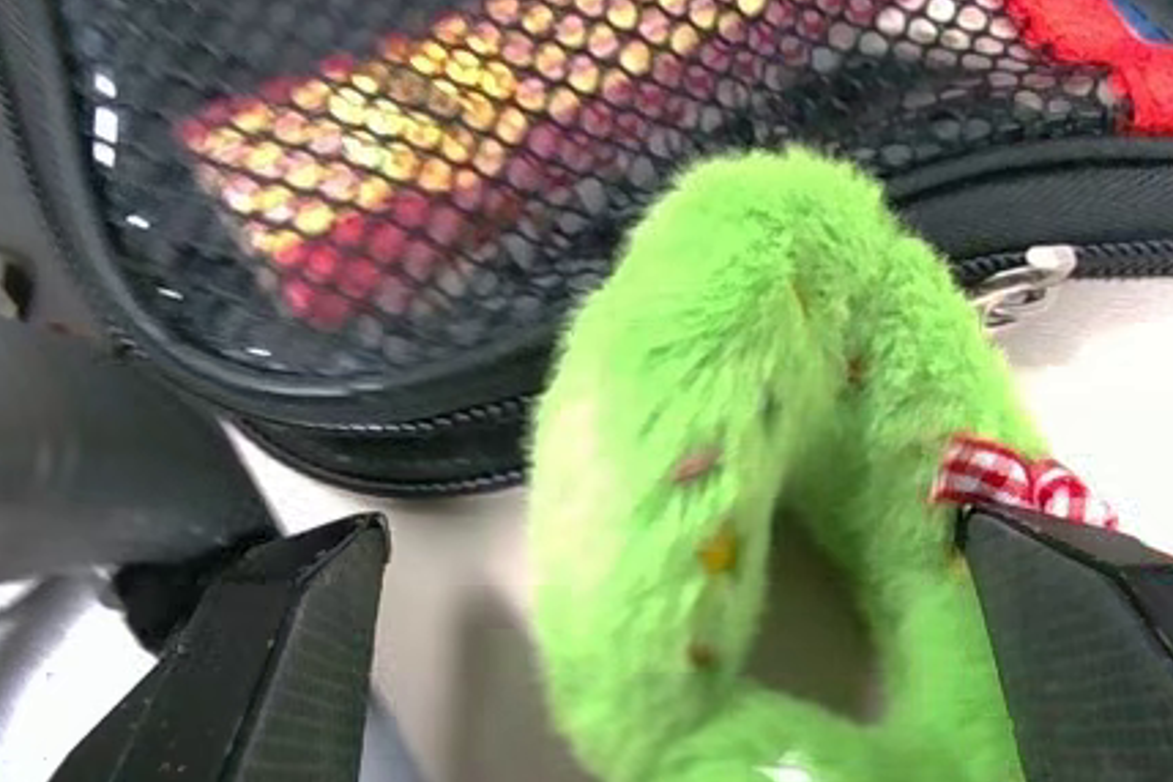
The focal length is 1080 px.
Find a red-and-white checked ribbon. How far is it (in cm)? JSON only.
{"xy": [982, 468], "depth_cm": 10.8}
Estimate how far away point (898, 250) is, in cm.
10.4
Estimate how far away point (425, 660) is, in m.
0.12
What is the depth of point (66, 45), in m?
0.12
